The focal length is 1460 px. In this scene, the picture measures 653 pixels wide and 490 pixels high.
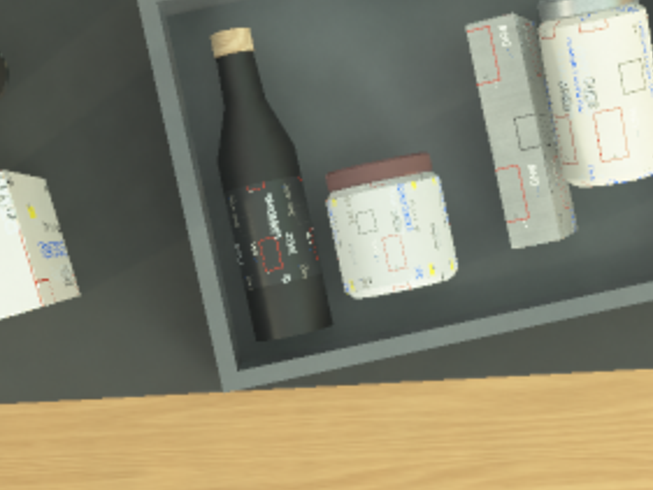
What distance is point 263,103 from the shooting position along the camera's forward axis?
1.093m

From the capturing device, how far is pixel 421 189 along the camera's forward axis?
1059 mm

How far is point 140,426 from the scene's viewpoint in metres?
1.769

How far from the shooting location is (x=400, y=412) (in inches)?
69.87

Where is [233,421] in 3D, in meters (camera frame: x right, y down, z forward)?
(-0.113, 0.215, 1.771)

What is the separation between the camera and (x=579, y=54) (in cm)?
103.7

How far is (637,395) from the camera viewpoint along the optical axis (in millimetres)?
1780

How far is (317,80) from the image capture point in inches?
44.66

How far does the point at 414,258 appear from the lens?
3.450 ft

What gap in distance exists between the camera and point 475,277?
44.80 inches

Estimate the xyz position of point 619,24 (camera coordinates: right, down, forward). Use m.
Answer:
(0.206, -0.155, 1.031)
